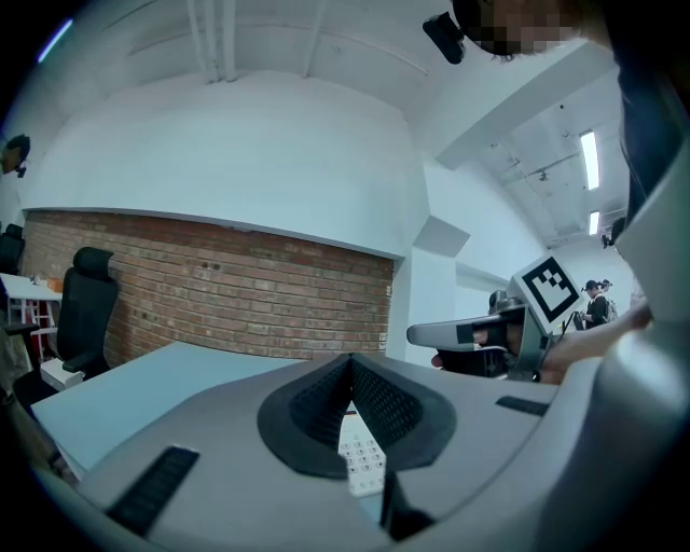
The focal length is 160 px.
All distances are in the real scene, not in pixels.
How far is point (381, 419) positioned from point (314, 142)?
4.104 ft

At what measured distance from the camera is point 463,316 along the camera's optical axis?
4.140 ft

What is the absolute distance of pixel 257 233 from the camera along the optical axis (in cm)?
83.2

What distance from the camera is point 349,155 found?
3.104 feet

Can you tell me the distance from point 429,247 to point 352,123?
1122mm

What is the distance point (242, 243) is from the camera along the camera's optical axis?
0.799 meters

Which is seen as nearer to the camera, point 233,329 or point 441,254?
point 233,329

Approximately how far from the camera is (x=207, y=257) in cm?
72.5

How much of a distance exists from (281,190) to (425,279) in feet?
3.170

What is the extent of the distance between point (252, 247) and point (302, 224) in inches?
12.26

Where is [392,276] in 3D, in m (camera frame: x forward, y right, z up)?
(1.087, 0.309, -0.011)

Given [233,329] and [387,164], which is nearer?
[233,329]

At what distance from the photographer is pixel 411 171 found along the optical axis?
3.283 ft

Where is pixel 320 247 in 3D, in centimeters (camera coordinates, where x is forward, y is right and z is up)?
(94.9, -16.0, 16.3)

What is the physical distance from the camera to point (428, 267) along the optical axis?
95.8cm

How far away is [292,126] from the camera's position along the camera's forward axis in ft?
2.736

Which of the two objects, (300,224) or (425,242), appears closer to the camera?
(300,224)
